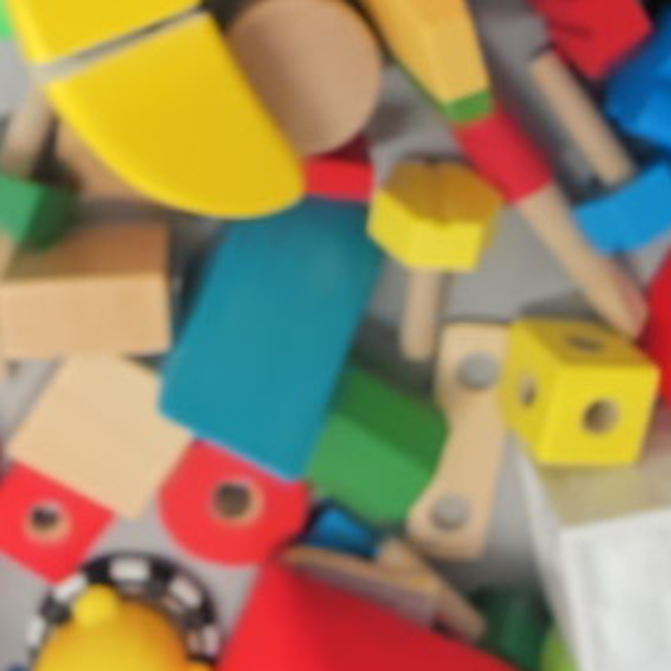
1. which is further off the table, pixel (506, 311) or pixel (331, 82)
Pixel (331, 82).
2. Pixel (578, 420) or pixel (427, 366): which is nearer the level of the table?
Pixel (427, 366).
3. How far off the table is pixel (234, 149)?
0.069 metres.
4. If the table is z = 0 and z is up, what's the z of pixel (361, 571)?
0.015 metres.
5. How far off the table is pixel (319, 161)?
0.033 metres.
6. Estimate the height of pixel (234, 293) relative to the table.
0.033 metres.
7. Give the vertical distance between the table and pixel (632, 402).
0.032 metres.
